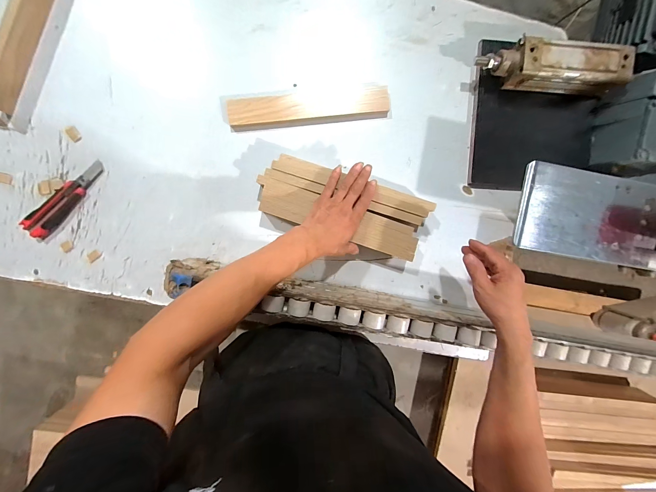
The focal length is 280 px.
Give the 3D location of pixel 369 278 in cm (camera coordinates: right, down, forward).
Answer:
(8.4, 6.7, 57.0)

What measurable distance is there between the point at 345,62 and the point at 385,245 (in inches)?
14.09

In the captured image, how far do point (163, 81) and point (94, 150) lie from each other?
0.179m

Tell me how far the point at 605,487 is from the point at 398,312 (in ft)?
5.498

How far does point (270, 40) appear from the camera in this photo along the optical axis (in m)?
0.513

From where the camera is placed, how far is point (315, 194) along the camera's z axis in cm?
49.8

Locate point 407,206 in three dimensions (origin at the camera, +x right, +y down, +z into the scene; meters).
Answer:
(0.148, -0.072, 0.515)

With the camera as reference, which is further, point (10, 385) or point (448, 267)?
point (10, 385)

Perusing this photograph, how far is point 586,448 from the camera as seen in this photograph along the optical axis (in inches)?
51.01

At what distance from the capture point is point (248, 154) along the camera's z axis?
0.533 metres

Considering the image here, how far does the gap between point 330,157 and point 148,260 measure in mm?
405

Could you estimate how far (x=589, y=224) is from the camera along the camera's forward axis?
46.6 cm

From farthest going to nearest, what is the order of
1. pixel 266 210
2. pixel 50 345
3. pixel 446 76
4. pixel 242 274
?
1. pixel 50 345
2. pixel 446 76
3. pixel 266 210
4. pixel 242 274

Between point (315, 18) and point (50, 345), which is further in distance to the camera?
point (50, 345)

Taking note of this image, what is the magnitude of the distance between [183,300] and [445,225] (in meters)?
0.494

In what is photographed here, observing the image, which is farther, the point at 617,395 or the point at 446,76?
the point at 617,395

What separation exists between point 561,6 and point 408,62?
1.880 metres

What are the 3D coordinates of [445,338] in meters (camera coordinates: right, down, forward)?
(0.197, 0.155, 0.466)

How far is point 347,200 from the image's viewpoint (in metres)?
0.477

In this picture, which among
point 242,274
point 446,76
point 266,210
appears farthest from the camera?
point 446,76

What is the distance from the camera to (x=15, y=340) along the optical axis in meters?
1.326

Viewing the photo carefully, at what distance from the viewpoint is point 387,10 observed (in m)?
0.536

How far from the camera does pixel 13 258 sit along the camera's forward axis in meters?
0.519
